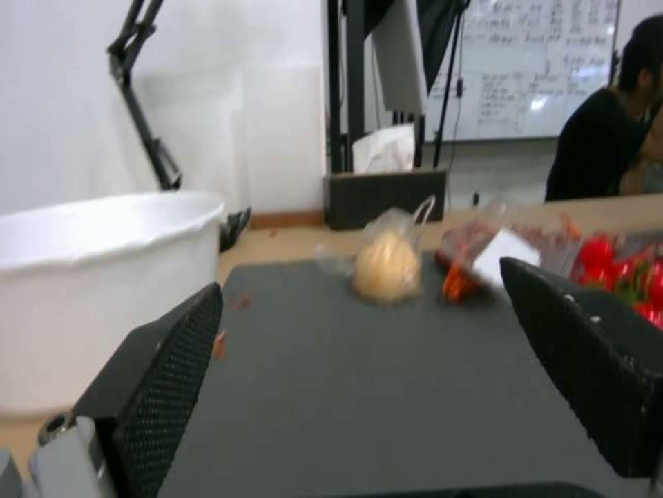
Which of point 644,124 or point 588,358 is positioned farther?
point 644,124

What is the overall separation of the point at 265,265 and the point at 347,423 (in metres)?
0.31

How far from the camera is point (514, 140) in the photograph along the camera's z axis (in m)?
2.65

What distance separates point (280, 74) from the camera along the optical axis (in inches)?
25.39

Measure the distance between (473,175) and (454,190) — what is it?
19.1cm

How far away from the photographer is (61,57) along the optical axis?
2.139ft

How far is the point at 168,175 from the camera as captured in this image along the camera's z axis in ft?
1.92

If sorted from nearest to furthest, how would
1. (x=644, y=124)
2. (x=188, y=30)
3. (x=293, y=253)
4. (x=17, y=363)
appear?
(x=17, y=363)
(x=293, y=253)
(x=188, y=30)
(x=644, y=124)

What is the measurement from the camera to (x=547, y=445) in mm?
199

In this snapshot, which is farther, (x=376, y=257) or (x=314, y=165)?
(x=314, y=165)

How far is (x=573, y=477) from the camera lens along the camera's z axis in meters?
0.18

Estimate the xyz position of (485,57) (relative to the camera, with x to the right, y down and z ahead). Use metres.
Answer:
(1.145, -1.106, 2.479)

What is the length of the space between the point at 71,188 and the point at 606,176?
2111 mm

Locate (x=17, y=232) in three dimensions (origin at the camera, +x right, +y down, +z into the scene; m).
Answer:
(-0.312, -0.017, 0.328)

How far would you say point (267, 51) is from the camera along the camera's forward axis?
0.68 m

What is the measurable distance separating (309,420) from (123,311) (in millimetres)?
156

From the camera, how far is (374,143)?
0.70 m

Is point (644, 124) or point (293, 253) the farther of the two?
point (644, 124)

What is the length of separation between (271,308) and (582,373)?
0.32 meters

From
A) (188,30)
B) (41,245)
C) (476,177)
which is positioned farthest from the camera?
(476,177)

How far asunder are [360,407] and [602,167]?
1.95 meters

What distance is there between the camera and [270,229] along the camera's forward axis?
2.263 feet

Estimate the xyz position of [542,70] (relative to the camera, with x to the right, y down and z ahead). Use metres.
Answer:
(1.603, -1.057, 2.532)
